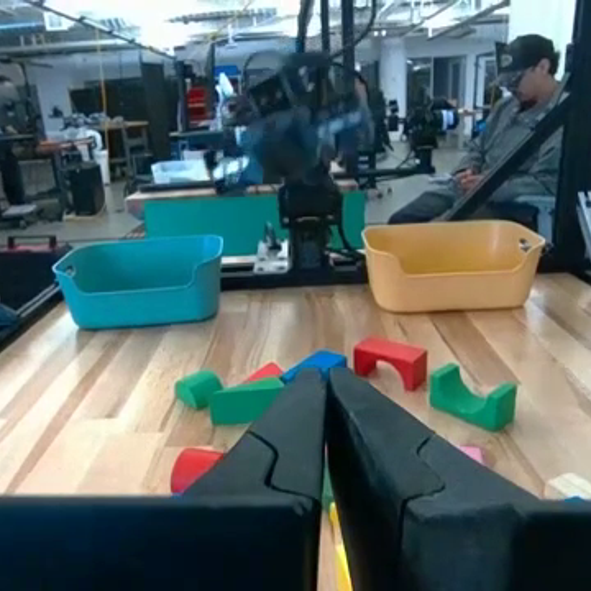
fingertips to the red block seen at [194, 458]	286mm
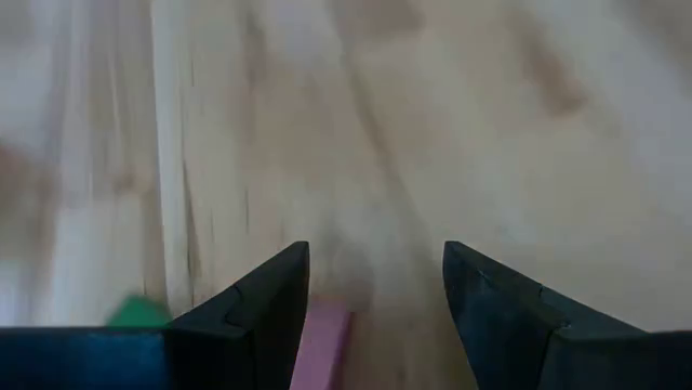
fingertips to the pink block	28mm
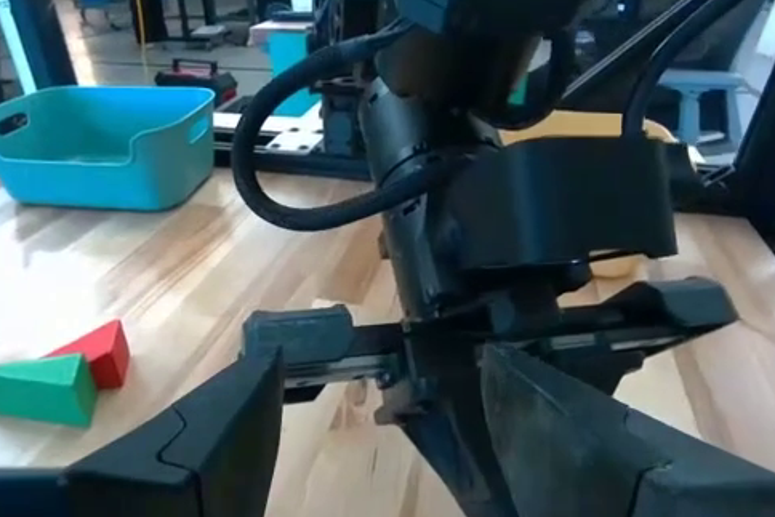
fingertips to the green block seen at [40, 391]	221mm
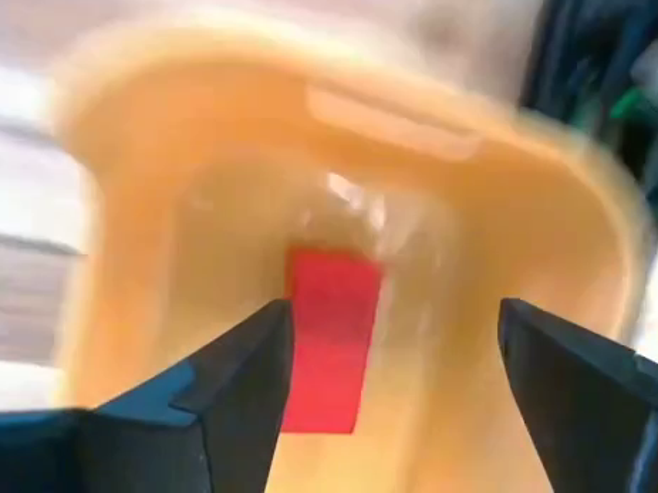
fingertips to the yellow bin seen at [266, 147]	89mm
